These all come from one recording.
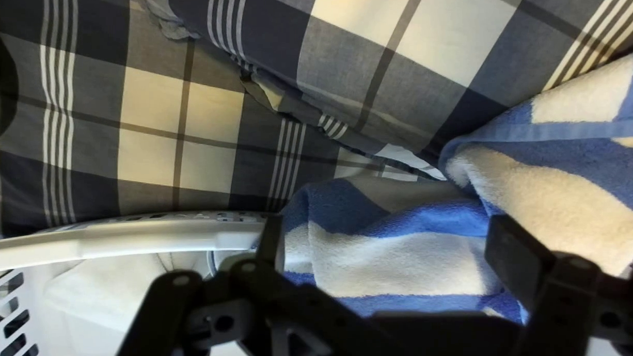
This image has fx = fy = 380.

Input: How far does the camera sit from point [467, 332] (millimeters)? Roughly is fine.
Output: ~89 millimetres
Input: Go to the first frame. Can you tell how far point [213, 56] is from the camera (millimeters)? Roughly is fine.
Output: ~519 millimetres
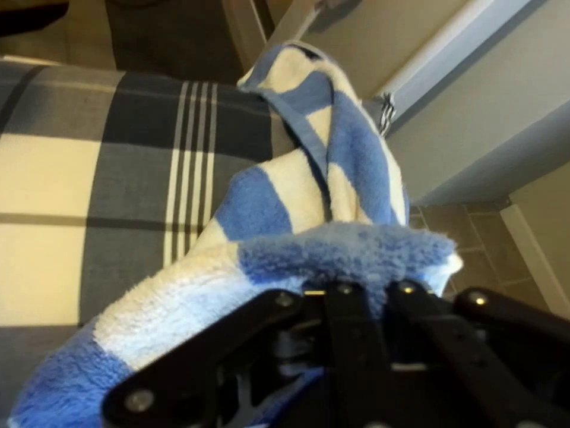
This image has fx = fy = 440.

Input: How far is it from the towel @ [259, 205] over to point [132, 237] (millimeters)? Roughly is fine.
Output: ~105 millimetres
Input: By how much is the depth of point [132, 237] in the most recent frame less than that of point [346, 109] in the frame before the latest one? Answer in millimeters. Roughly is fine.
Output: 75 millimetres
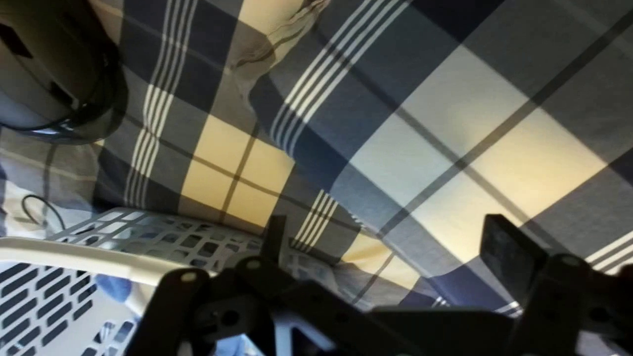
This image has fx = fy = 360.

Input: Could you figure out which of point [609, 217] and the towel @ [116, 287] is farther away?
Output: The towel @ [116, 287]
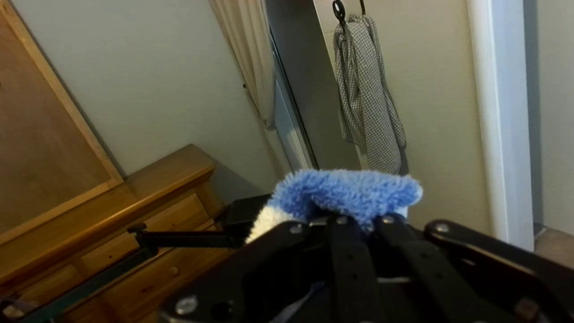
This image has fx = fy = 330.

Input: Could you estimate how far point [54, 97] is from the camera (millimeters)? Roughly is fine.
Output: ~1500 millimetres
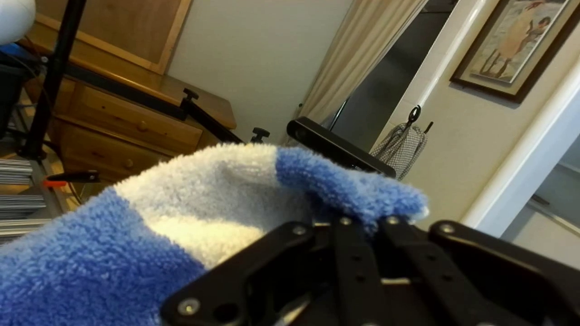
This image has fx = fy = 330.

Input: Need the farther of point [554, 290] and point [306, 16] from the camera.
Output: Point [306, 16]
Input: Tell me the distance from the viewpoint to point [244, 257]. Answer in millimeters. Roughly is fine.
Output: ~105 millimetres
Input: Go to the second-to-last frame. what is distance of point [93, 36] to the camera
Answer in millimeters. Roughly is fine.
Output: ~1555 millimetres
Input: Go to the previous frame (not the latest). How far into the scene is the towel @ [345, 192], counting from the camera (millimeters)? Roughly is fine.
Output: ~135 millimetres
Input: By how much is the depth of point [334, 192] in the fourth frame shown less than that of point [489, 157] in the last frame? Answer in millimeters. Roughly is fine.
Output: 883 millimetres
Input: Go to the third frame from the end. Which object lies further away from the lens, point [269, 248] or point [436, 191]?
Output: Point [436, 191]
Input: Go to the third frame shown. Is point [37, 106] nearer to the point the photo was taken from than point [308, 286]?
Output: No
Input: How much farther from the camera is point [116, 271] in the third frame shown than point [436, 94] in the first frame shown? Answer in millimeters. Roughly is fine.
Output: 100 millimetres
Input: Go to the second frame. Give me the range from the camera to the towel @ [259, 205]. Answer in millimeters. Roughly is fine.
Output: ~367 millimetres
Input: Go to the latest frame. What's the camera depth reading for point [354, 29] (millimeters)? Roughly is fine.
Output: ~1851 millimetres
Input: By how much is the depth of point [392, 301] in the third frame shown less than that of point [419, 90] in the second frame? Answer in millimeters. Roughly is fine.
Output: 738 millimetres
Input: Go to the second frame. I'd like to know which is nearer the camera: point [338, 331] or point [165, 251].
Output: Point [338, 331]
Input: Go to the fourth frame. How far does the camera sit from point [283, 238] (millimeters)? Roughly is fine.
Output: ~114 millimetres
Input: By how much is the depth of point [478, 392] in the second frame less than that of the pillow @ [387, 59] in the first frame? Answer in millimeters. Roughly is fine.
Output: 268 millimetres
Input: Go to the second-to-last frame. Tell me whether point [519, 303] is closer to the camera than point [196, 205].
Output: Yes
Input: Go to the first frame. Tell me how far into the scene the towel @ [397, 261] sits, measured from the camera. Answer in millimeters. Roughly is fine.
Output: ~353 millimetres
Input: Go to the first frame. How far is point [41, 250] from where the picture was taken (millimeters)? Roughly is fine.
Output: ~350 millimetres
